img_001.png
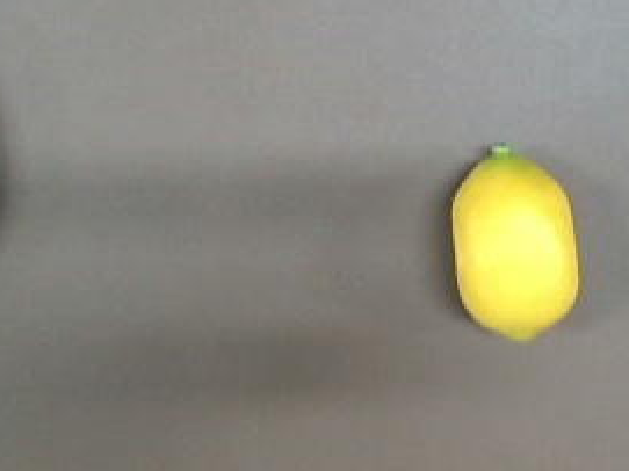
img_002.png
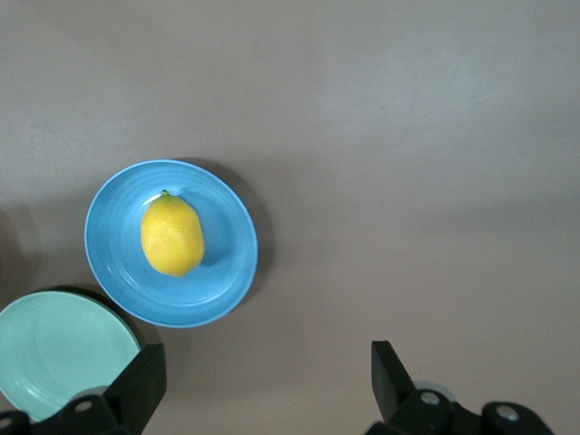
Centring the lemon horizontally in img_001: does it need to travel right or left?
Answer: Left.
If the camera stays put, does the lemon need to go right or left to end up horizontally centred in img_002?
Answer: Right.
